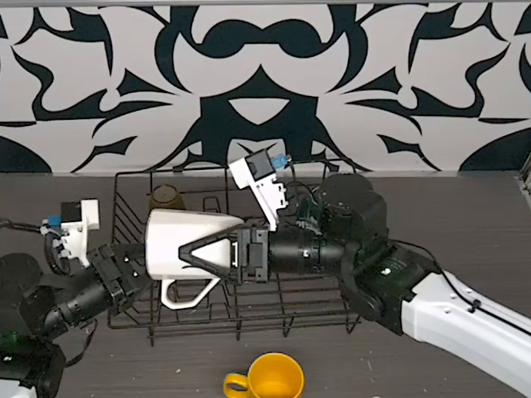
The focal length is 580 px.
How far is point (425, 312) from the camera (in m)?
0.56
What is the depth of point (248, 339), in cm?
99.1
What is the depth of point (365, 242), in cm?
60.4
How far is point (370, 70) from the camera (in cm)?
109.2
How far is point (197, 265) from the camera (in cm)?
65.4
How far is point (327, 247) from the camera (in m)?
0.65
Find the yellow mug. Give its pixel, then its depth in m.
(272, 386), 0.918 m
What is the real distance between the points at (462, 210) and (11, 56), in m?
0.95
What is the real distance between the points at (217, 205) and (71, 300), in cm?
48.1
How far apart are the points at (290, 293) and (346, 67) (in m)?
0.44
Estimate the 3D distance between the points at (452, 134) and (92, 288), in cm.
86.0
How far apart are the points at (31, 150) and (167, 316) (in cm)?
51.8
